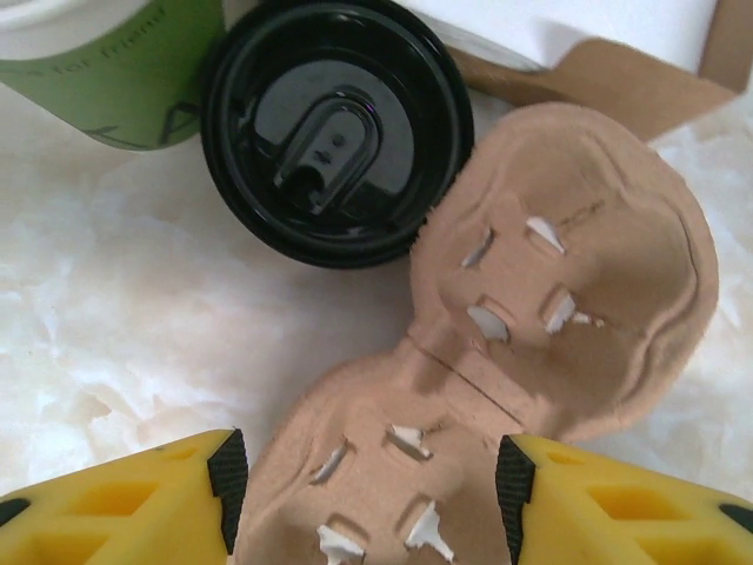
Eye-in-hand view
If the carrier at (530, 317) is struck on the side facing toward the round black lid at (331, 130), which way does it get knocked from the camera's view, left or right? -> right
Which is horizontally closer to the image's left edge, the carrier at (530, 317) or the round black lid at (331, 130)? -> the round black lid
